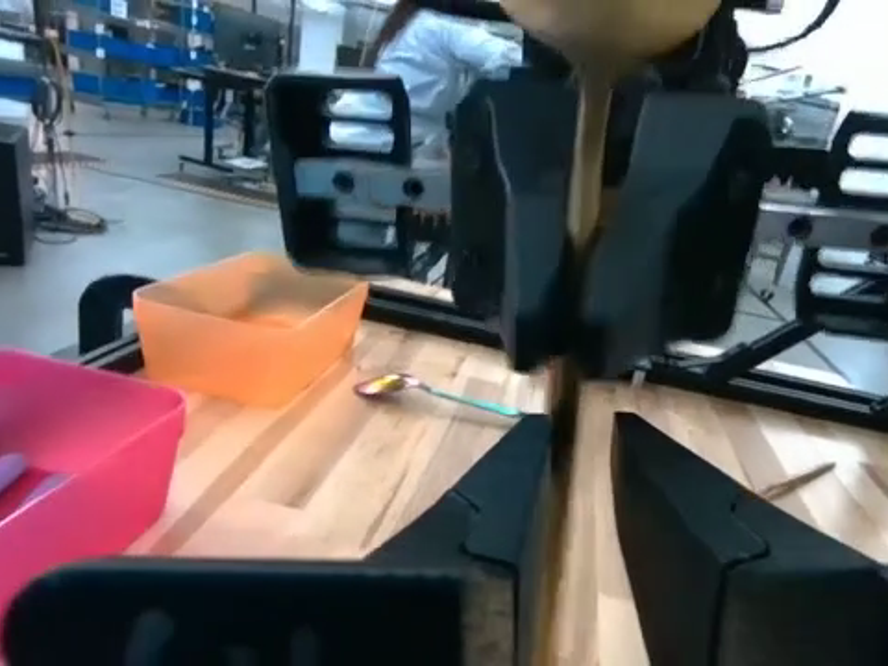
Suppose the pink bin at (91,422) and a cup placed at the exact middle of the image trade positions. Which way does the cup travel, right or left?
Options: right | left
left

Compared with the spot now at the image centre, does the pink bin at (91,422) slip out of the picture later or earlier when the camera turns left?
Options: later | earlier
later

